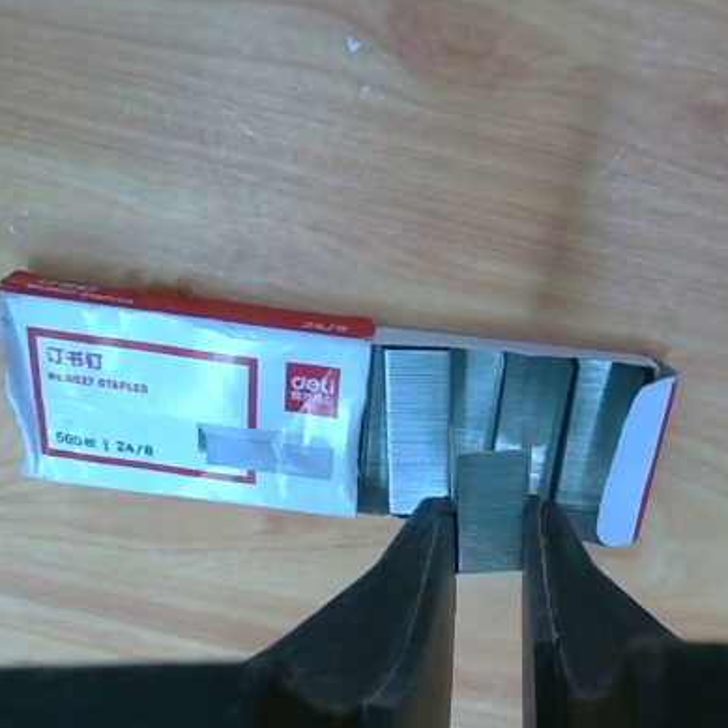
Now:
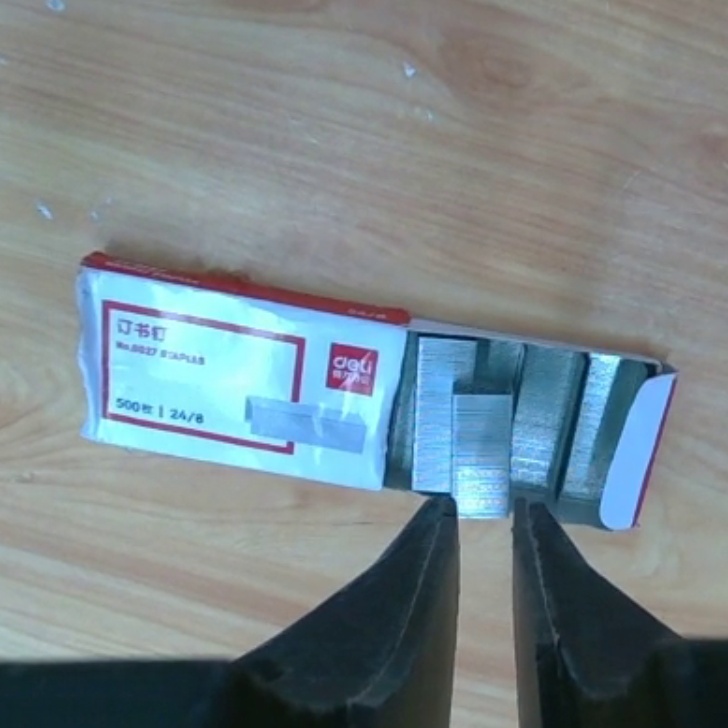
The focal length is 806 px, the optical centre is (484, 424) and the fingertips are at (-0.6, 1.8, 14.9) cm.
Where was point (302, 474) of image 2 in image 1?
[267, 504]
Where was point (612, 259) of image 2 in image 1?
[600, 249]
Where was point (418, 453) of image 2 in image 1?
[393, 475]
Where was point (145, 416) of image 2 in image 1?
[89, 450]
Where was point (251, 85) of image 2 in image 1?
[172, 71]
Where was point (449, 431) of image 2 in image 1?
[426, 450]
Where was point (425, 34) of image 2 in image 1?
[369, 1]
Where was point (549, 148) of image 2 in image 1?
[520, 128]
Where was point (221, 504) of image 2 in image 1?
[187, 533]
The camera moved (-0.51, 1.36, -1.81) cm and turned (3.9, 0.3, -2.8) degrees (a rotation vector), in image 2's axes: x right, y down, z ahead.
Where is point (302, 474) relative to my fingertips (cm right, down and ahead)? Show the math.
Match in image 1: (267, 504)
Lens distortion: small
With the camera's turn undone = (267, 504) rotated by (-3.9, -0.3, 2.8) degrees = (256, 549)
Disparity in y = 549 - 474 = 75 px
Pixels from centre = 549 - 424 = 125 px
Depth = (focal length * move down - pixels from centre * move ahead) / disparity = (806 * 1.36 - 125 * (-1.81)) / 75 = (1096.16 - (-226.25)) / 75 = 1322.41 / 75 = 17.6 cm
Right of the camera = (x - centre x) * depth / focal length = (302 - 484) * 17.6 / 806 = -4.0 cm
Down from the camera = (y - centre y) * depth / focal length = (474 - 424) * 17.6 / 806 = 1.1 cm
From the fingertips = (right, down, depth) - fingertips = (-4.0, 1.1, 17.6) - (-0.6, 1.8, 14.9) = (-3.4, -0.7, 2.7) cm
Between the fingers? no
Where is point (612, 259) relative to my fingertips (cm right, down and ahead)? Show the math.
Match in image 1: (600, 249)
Lens distortion: small
With the camera's turn undone = (600, 249) rotated by (-3.9, -0.3, 2.8) degrees = (601, 311)
Disparity in y = 311 - 259 = 52 px
Pixels from centre = 311 - 424 = -113 px
Depth = (focal length * move down - pixels from centre * move ahead) / disparity = (806 * 1.36 - (-113) * (-1.81)) / 52 = (1096.16 - 204.53) / 52 = 891.63 / 52 = 17.1 cm
Right of the camera = (x - centre x) * depth / focal length = (612 - 484) * 17.1 / 806 = 2.7 cm
Down from the camera = (y - centre y) * depth / focal length = (259 - 424) * 17.1 / 806 = -3.5 cm
From the fingertips = (right, down, depth) - fingertips = (2.7, -3.5, 17.1) - (-0.6, 1.8, 14.9) = (3.3, -5.3, 2.2) cm
Between the fingers? no
